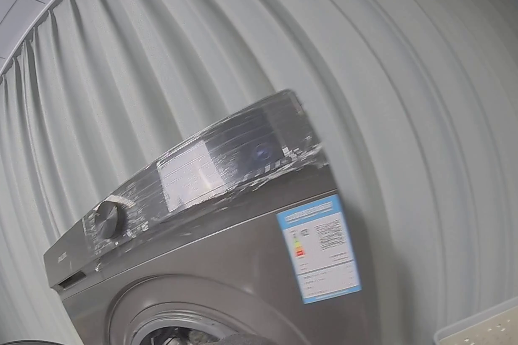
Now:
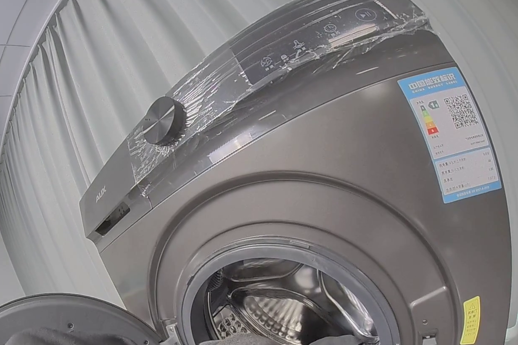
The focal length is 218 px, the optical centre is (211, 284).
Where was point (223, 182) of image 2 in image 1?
[153, 273]
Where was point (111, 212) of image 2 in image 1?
[71, 274]
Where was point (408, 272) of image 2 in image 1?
[282, 344]
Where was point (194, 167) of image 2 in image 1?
[133, 260]
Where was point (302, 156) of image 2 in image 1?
[204, 265]
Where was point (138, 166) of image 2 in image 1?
[92, 247]
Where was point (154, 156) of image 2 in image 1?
[104, 244]
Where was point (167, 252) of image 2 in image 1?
[116, 312]
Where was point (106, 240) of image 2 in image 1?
[67, 292]
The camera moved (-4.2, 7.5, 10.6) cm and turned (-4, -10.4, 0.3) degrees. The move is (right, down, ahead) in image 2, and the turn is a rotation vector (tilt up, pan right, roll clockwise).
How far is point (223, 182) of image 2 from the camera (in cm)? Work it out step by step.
Same point in image 1: (153, 273)
Lens distortion: too large to triangulate
Estimated depth ≈ 22.9 cm
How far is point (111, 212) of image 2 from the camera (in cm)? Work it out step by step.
Same point in image 1: (71, 274)
Lens distortion: too large to triangulate
Estimated depth ≈ 33.7 cm
